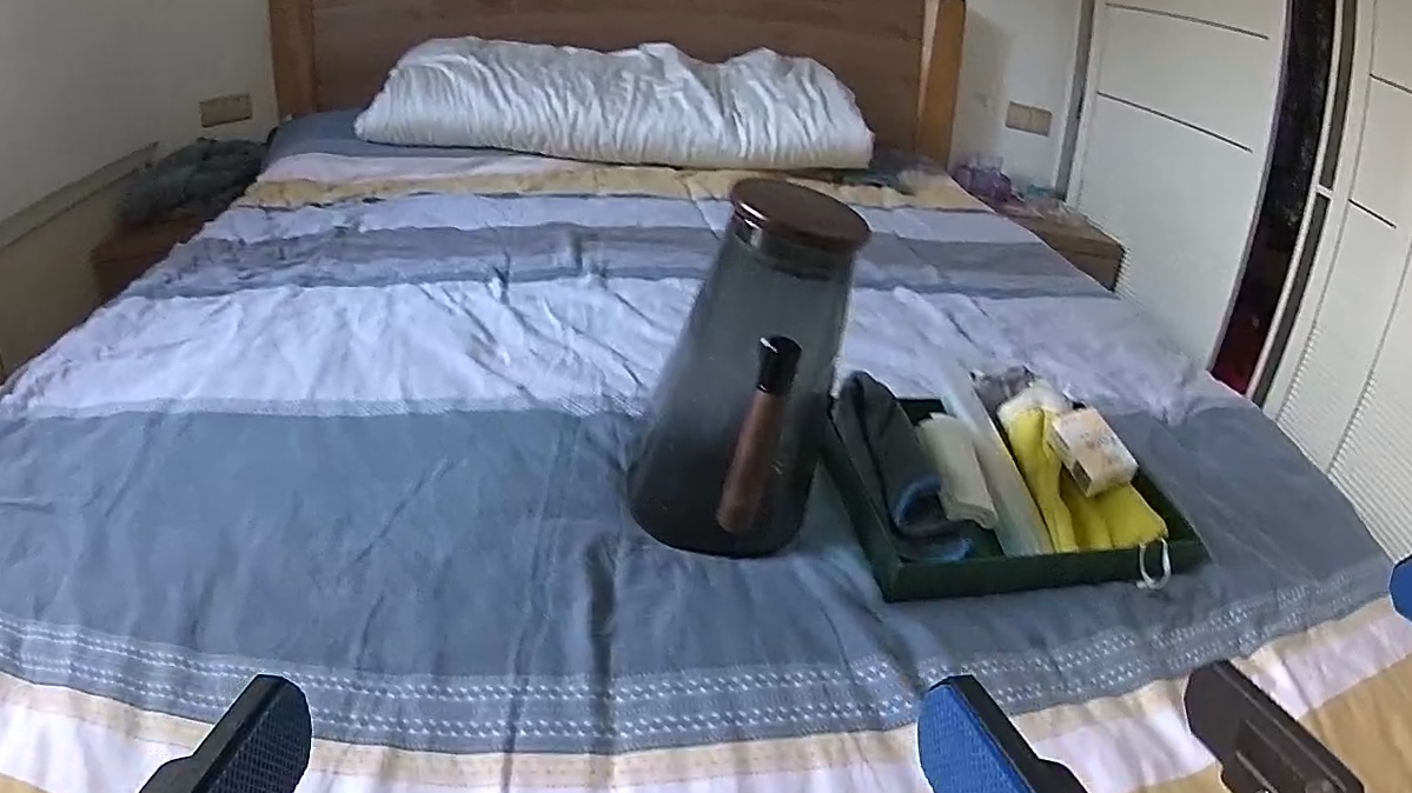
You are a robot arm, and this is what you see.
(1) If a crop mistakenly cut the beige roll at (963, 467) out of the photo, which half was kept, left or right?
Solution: left
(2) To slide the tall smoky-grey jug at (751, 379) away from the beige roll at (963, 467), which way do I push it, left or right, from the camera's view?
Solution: left
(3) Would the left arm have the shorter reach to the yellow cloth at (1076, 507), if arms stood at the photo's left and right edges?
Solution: no
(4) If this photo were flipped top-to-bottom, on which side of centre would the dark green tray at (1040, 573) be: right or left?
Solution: right
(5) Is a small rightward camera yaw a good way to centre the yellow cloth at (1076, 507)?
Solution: yes
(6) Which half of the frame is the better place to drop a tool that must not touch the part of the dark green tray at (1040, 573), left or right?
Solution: left
